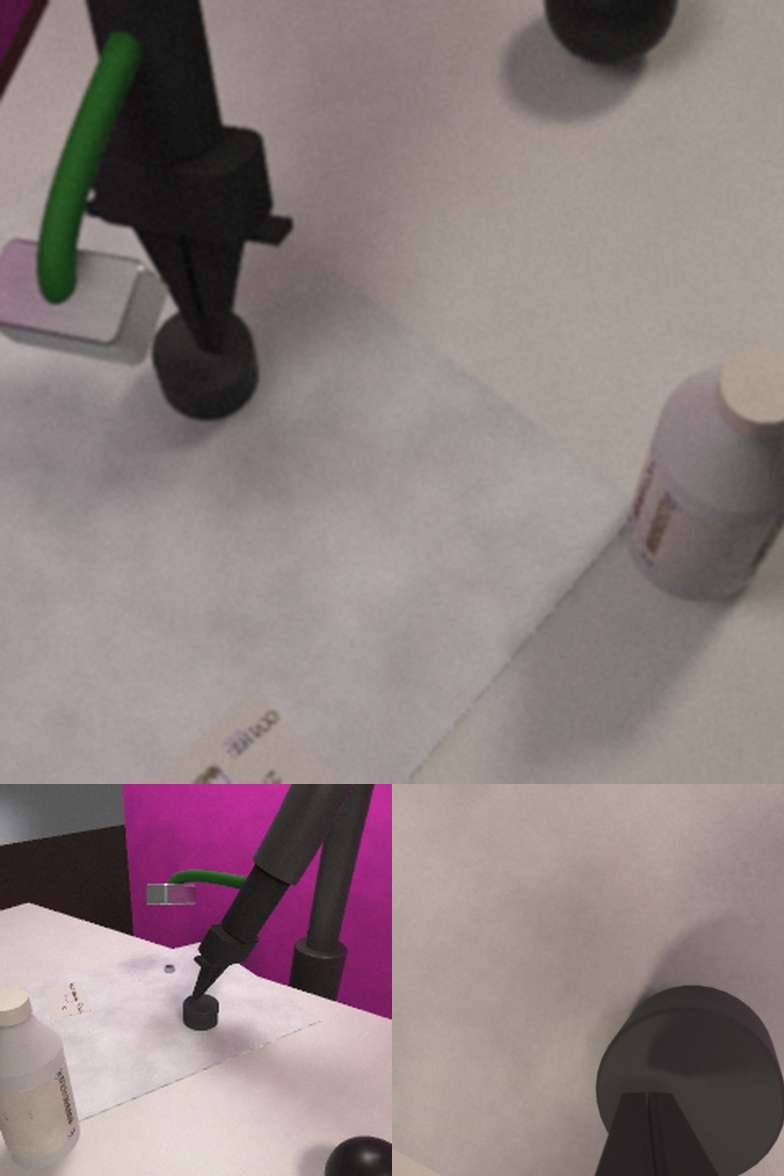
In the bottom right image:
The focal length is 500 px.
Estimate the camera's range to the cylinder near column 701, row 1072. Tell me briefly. Around 0.119 meters.
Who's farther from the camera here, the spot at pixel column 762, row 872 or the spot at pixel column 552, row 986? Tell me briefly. The more distant is the spot at pixel column 552, row 986.
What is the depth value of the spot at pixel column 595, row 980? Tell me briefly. Maybe 0.151 meters.
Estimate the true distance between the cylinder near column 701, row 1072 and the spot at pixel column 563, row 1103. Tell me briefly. They're about 0.058 meters apart.
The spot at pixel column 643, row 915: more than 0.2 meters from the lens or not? Nope
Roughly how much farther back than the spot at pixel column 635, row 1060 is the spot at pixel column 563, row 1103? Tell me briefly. Roughly 0.039 meters farther from the camera.
